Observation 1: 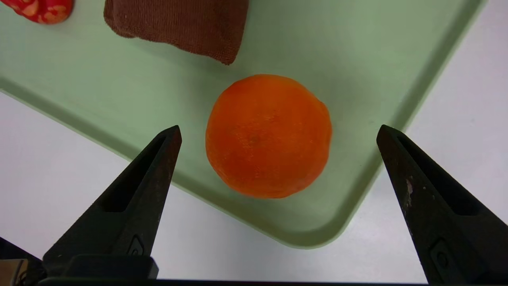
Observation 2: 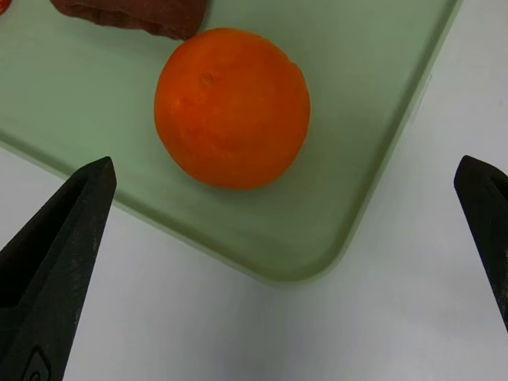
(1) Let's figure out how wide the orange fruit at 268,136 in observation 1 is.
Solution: 0.067 m
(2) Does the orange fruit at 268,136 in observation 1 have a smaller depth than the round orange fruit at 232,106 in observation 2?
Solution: Yes
